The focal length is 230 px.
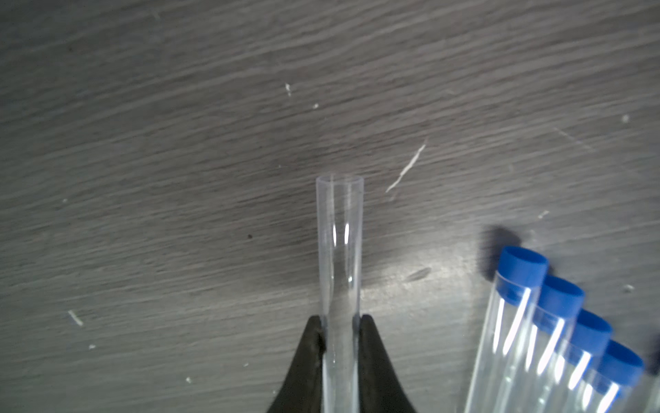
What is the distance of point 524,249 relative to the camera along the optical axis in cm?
9.6

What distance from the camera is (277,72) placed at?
0.09m

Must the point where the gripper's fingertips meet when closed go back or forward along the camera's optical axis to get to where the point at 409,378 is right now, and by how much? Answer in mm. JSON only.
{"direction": "forward", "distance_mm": 25}

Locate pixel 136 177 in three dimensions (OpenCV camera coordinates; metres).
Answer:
(-0.087, -0.010, 0.102)

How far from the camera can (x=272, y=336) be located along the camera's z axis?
118 millimetres

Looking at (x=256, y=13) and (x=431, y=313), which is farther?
(x=431, y=313)

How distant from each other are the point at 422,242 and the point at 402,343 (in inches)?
2.04

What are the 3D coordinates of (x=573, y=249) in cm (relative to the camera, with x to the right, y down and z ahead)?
(10.6, 2.0, 10.1)

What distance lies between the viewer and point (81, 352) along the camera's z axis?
125mm

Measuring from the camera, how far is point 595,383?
0.339 feet

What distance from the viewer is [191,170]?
0.10 metres

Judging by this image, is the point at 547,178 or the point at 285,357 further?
the point at 285,357

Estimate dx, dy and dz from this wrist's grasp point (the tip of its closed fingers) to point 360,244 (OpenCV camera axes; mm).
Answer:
(12, -32, 7)

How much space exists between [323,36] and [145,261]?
0.409 ft

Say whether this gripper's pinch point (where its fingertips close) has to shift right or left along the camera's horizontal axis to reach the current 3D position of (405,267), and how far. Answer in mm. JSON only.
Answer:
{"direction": "right", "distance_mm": 33}

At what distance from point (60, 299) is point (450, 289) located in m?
0.20

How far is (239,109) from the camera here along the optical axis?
9.4 centimetres

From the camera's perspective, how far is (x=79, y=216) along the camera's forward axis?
10.7 cm

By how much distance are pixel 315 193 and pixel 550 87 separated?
0.10 meters

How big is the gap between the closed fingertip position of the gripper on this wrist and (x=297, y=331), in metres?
0.03

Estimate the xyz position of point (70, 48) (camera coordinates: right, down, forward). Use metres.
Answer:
(-0.105, -0.057, 0.091)

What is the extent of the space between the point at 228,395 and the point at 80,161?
13.2 cm

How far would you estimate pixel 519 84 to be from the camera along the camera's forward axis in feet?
0.28

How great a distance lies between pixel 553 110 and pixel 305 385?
12.5 centimetres
